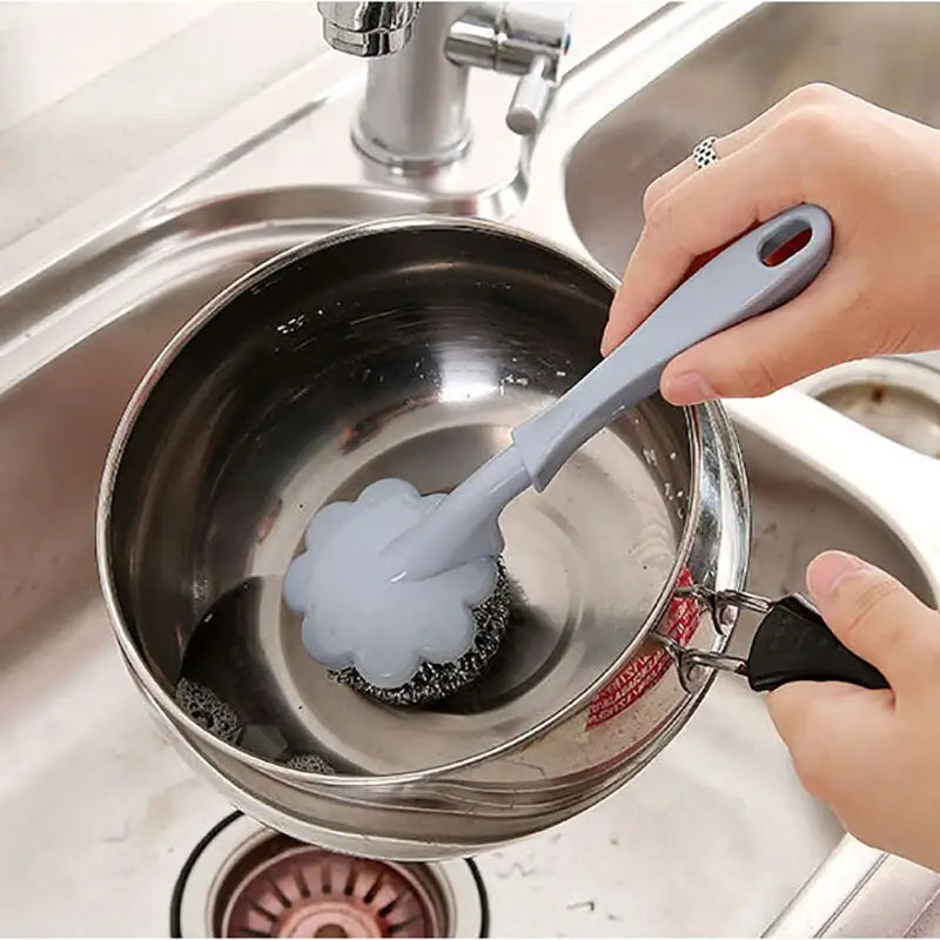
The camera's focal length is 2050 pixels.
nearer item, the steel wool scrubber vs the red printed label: the red printed label
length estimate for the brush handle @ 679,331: 12.3 centimeters
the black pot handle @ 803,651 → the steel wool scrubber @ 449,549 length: 16.8 centimeters
